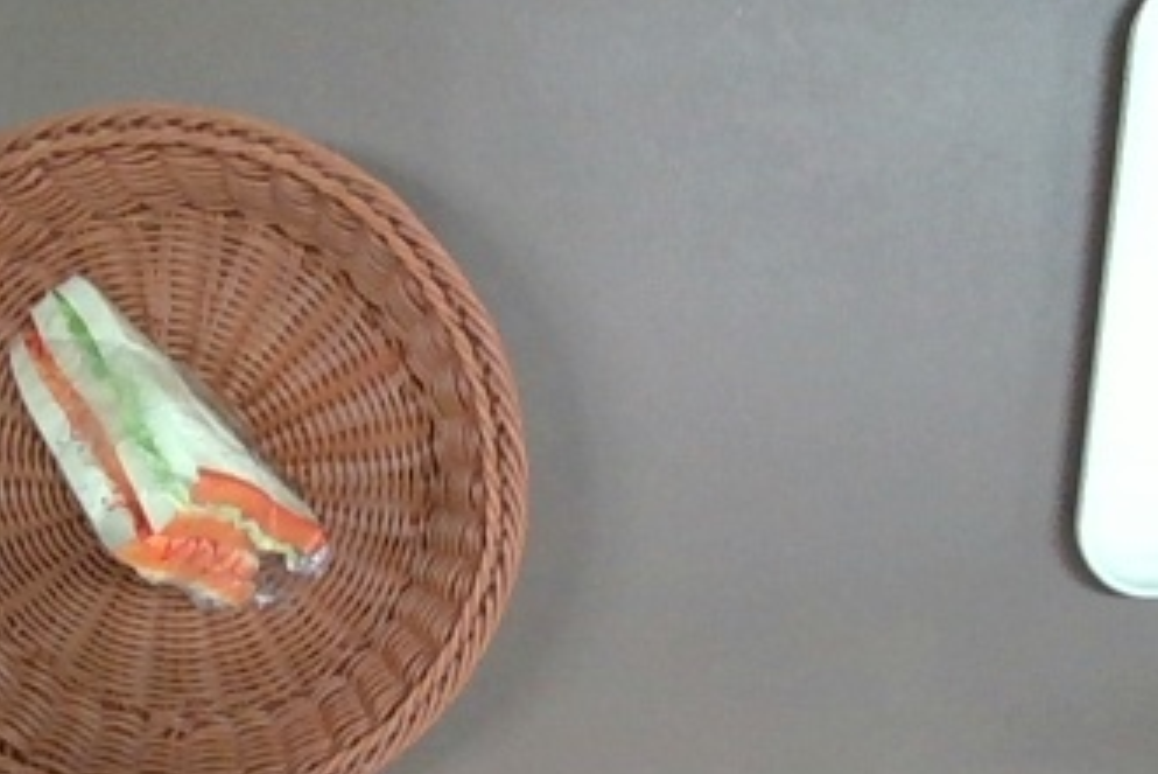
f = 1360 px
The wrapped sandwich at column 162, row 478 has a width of 62 mm.
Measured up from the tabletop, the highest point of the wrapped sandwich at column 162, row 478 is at 132 mm.
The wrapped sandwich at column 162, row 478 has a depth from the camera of 470 mm.
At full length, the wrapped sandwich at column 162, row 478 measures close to 151 mm.
